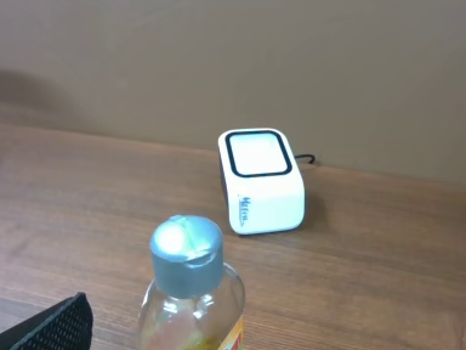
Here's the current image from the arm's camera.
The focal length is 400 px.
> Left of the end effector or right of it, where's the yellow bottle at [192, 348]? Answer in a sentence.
Relative to my fingers, the yellow bottle at [192, 348] is on my left.
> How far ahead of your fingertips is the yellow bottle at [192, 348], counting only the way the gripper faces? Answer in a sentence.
In the gripper's forward direction, the gap from the tips to the yellow bottle at [192, 348] measures 56 mm.
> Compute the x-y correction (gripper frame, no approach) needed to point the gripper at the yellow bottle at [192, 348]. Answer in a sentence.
The alignment correction needed for the yellow bottle at [192, 348] in the tool frame is 40 mm to the left and 74 mm down.
